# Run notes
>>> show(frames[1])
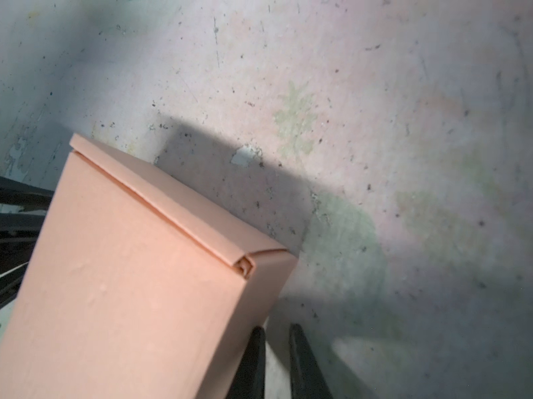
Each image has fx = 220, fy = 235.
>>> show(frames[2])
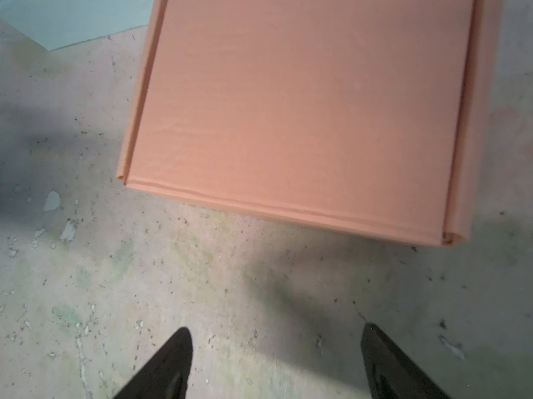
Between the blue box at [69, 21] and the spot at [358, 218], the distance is 10.8 inches.
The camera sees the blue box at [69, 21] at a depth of 7.9 inches.
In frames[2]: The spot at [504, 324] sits 3.7 inches from the camera.
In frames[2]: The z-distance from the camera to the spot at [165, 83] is 4.7 inches.
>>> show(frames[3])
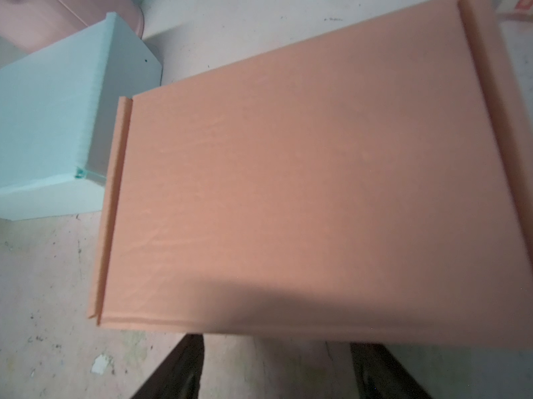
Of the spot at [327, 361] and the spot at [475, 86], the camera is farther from the spot at [327, 361].
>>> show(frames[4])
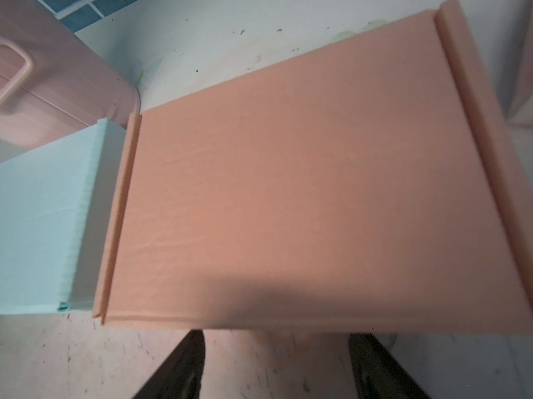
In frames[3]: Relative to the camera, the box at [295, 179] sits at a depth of 3.3 inches.
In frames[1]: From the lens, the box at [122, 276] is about 3.4 inches away.
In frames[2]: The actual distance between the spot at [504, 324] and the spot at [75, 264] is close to 10.7 inches.
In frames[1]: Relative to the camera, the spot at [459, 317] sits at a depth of 2.9 inches.
